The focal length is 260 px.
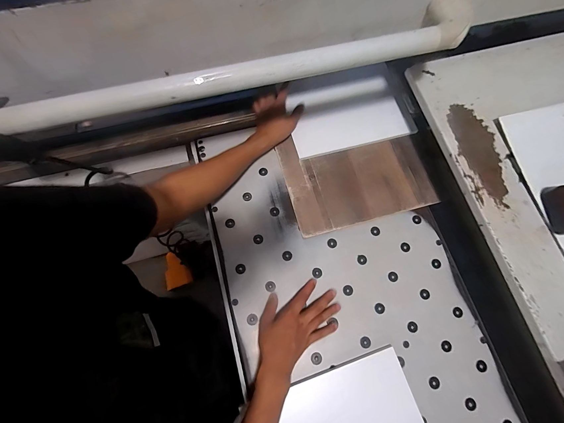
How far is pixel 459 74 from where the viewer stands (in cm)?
54.3

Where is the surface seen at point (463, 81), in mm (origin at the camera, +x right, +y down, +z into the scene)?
(370, -264, 536)

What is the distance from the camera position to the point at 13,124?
33.2 cm

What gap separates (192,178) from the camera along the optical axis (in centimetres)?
46.3

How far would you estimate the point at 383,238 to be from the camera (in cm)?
56.6

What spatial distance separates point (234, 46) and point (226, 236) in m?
0.348

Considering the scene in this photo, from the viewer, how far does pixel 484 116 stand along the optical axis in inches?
20.23

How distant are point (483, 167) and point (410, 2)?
1.011 feet

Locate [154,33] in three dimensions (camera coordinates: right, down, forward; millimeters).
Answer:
(-175, -245, 362)

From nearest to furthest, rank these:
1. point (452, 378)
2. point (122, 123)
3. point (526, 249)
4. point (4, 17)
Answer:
point (4, 17) < point (526, 249) < point (452, 378) < point (122, 123)

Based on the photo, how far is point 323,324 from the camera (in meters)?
0.511

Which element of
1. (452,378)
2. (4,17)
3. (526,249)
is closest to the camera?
(4,17)

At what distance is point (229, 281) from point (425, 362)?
1.340 ft

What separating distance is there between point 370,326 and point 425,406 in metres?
0.161

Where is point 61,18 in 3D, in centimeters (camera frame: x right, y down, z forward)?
(-26.3, -23.0, 31.3)

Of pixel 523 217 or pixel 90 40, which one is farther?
pixel 523 217

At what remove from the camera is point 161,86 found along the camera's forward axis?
13.90 inches

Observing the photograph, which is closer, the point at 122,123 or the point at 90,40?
the point at 90,40

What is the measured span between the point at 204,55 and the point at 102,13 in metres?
0.135

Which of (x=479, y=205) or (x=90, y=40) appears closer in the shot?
(x=90, y=40)

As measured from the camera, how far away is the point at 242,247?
0.555 m

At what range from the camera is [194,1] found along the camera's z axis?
0.333 m

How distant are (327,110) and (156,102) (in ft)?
1.345
